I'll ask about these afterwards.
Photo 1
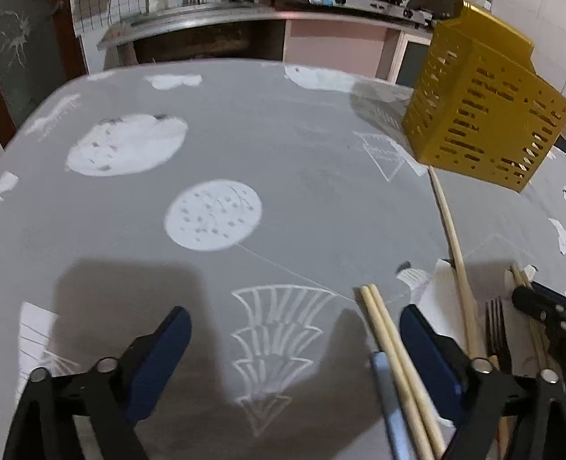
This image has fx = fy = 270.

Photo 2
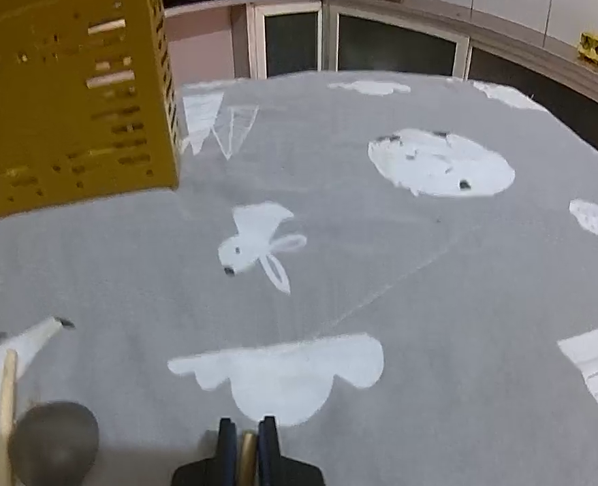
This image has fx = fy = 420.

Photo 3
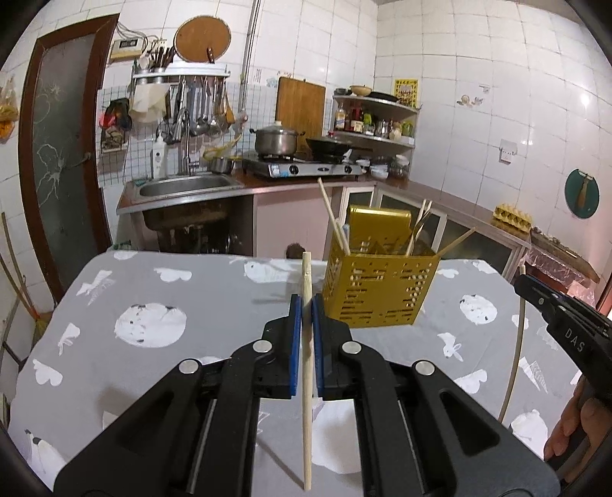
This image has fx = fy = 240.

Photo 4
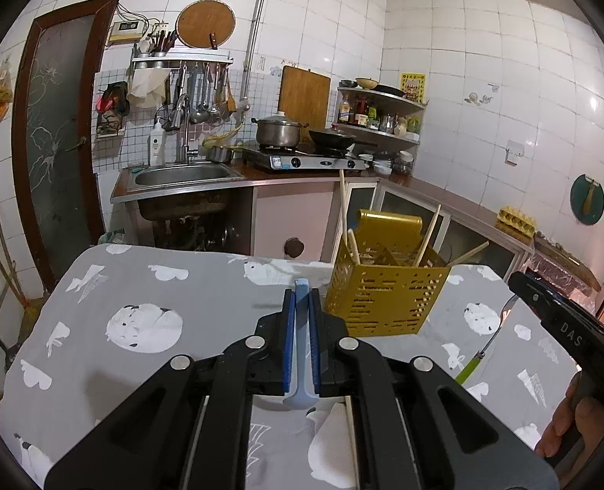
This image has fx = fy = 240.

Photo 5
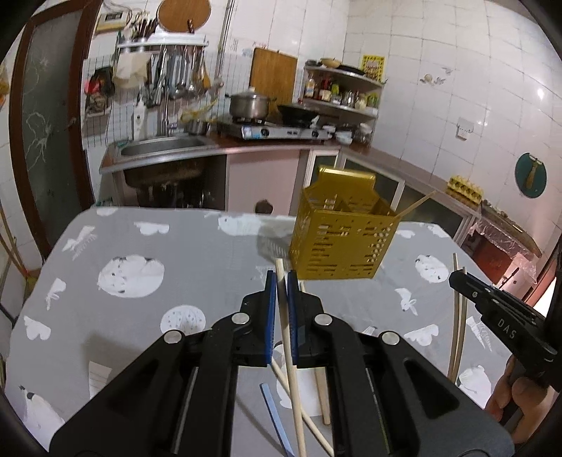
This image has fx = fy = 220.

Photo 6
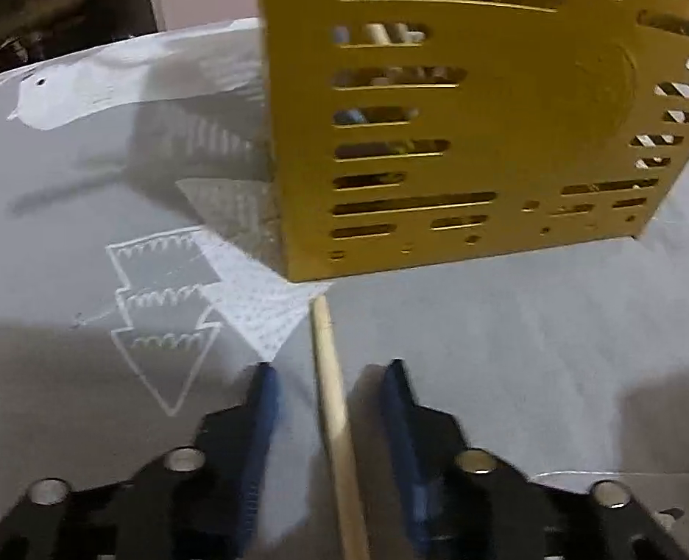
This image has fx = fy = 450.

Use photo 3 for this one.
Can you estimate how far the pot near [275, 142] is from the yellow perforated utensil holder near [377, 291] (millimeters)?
~1124 mm
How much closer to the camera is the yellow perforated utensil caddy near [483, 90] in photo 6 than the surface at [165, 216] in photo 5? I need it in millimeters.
330 mm
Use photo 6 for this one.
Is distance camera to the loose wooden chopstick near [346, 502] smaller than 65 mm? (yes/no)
No
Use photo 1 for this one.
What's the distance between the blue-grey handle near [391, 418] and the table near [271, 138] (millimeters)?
~215 mm
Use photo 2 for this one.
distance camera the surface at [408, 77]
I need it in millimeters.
~420 mm
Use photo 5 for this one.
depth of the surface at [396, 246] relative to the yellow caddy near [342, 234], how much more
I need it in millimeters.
~151 mm
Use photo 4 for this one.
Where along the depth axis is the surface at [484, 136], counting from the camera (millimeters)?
~1275 mm
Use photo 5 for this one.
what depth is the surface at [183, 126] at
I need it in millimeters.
~1227 mm
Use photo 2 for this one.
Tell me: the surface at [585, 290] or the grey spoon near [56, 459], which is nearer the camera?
The grey spoon near [56, 459]
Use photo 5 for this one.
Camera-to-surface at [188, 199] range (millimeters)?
~1403 mm
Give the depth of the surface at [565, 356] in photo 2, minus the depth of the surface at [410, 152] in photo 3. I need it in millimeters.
-1679 mm
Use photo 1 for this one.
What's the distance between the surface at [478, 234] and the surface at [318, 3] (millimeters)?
~1025 mm
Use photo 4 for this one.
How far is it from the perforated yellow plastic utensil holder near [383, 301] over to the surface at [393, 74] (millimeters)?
~2307 mm
